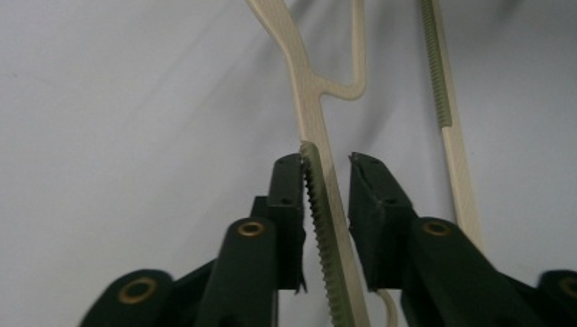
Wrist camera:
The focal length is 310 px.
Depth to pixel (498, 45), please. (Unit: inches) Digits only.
6.4

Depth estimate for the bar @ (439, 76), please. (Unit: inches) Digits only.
6.4

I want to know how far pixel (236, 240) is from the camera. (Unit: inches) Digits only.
2.6

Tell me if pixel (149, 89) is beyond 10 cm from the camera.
yes

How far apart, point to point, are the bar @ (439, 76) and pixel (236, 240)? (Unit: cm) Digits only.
14.8

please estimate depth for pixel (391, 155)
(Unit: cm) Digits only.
15.4

